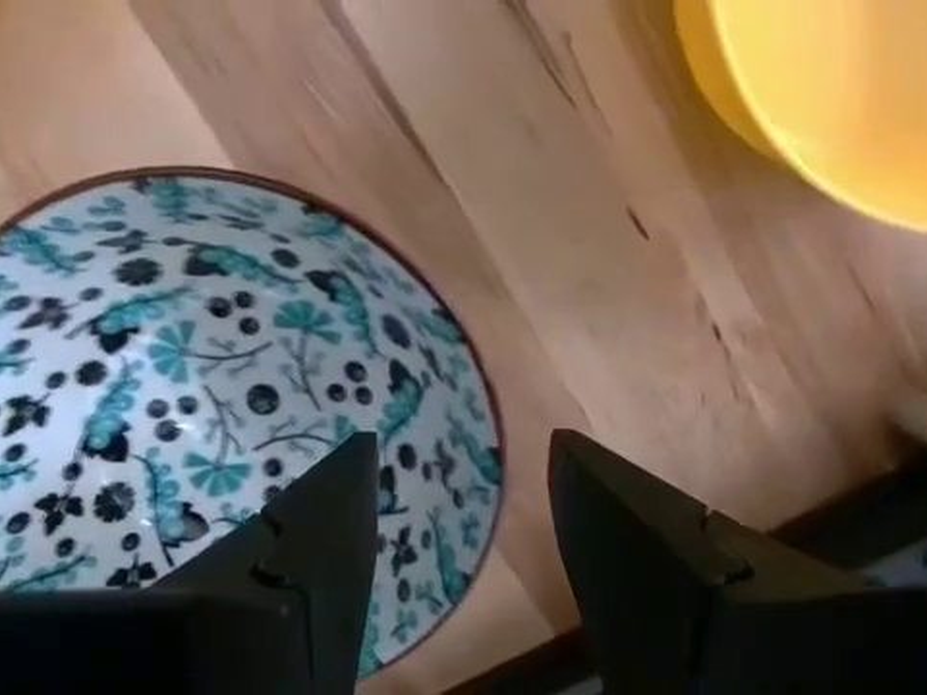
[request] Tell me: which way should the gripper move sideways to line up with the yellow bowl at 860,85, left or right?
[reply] Right
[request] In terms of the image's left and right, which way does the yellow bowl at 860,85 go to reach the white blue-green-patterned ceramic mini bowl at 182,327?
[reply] Left
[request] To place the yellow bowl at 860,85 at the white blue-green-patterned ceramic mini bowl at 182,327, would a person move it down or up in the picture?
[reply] Down
